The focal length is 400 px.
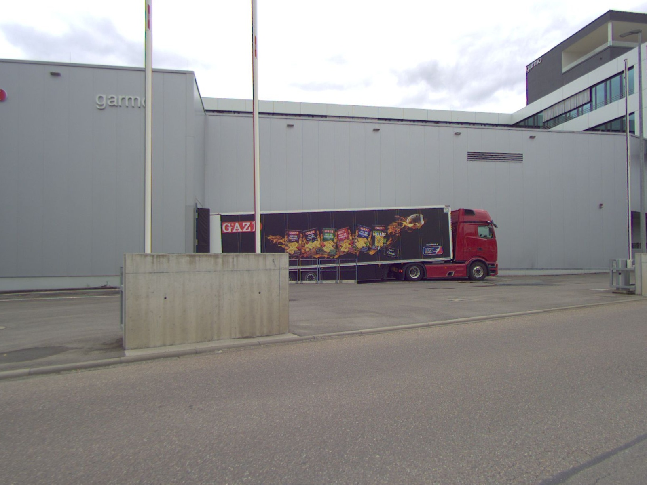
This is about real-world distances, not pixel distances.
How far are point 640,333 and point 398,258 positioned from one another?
46.2 ft

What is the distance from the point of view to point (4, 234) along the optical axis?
1641 cm

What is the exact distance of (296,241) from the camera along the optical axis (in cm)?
2041

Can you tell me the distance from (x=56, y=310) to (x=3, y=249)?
10.00m

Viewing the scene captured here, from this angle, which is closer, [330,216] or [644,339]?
[644,339]

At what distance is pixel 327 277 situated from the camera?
63.4ft

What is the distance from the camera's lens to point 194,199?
1894 centimetres

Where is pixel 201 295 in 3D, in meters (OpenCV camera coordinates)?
(-1.94, 0.80, 6.23)

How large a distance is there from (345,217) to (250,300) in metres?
14.7

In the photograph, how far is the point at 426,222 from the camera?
71.7 feet

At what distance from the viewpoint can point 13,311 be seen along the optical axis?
9380 mm

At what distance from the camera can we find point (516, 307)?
33.1 ft

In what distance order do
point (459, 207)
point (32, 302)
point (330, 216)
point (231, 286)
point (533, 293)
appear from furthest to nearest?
point (459, 207)
point (330, 216)
point (533, 293)
point (32, 302)
point (231, 286)

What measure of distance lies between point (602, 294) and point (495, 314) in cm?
645

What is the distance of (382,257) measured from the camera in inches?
840

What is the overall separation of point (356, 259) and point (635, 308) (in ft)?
40.3

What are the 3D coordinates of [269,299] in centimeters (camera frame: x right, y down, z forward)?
(-94, 96, 688)

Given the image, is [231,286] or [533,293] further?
[533,293]

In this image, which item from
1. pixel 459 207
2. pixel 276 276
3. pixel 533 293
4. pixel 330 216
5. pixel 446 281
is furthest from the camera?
pixel 459 207

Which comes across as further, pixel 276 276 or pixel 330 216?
pixel 330 216

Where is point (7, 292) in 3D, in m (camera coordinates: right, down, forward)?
(-11.98, 1.83, 14.59)

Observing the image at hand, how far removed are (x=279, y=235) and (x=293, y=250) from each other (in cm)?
103

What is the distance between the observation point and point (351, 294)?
13.3 meters
